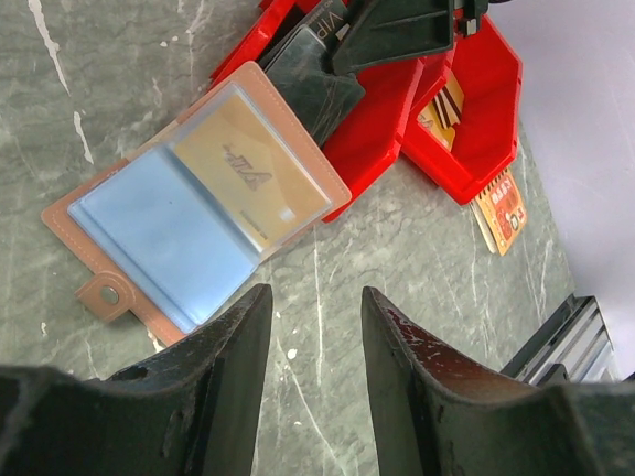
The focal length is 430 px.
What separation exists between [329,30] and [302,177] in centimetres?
10.4

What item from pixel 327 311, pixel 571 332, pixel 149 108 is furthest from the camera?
pixel 571 332

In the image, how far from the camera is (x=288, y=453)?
284 millimetres

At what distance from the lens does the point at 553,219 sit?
0.647 m

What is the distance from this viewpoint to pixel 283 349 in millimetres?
297

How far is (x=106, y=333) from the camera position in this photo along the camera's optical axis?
0.230 m

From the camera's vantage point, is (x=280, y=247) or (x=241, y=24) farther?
(x=241, y=24)

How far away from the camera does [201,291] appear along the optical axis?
0.838 ft

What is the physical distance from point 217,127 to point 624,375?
0.753 m

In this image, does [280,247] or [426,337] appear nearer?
[426,337]

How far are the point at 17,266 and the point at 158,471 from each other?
0.658 ft

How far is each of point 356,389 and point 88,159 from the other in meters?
0.243

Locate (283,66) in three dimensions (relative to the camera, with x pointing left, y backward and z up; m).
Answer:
(0.022, -0.280, 0.111)

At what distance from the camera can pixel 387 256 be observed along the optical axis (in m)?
0.385

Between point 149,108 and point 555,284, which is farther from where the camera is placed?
point 555,284

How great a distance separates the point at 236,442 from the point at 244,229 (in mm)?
197

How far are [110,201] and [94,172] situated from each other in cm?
2.3

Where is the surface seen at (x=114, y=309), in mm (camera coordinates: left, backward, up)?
(96, -203, -34)

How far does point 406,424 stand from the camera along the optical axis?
0.232 ft

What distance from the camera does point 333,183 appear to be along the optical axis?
27.4 cm

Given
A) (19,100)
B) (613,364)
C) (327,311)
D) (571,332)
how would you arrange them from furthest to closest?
(613,364) → (571,332) → (327,311) → (19,100)

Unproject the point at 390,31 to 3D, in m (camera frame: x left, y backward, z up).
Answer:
(-0.048, -0.279, 0.134)

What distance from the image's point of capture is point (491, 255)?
50.1cm
